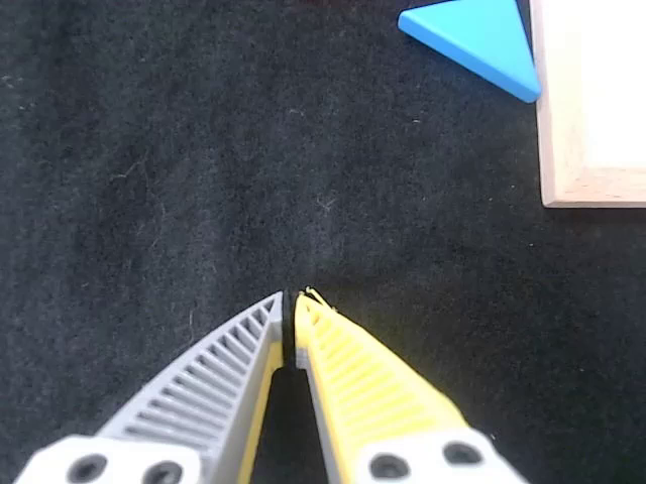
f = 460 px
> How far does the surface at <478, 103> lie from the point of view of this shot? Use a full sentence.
Along the camera's viewing axis, the surface at <478, 103> is 139 millimeters out.
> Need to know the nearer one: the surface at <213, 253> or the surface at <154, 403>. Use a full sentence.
Measured from the camera, the closer of the surface at <213, 253> and the surface at <154, 403> is the surface at <154, 403>.
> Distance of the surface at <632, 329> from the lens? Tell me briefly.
The depth of the surface at <632, 329> is 127 millimeters.
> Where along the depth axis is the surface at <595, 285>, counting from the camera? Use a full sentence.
In camera coordinates, the surface at <595, 285> has a depth of 132 millimeters.
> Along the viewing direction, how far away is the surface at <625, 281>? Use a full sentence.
Seen from the camera, the surface at <625, 281> lies at a depth of 131 millimeters.
